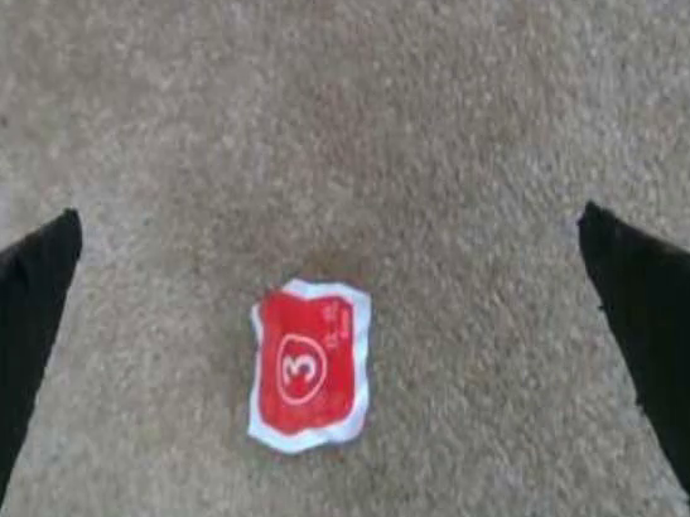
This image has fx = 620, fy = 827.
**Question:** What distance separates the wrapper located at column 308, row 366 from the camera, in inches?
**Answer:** Approximately 8.5 inches.

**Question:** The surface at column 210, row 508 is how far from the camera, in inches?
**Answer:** Approximately 9.2 inches.

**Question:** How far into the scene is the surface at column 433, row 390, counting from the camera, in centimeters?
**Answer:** Approximately 22.4 centimeters.

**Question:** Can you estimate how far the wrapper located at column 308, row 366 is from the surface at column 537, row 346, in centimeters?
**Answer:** Approximately 7.9 centimeters.

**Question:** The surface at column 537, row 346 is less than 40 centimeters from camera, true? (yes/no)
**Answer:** Yes.

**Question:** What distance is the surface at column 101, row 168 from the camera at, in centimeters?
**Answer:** Approximately 23.5 centimeters.

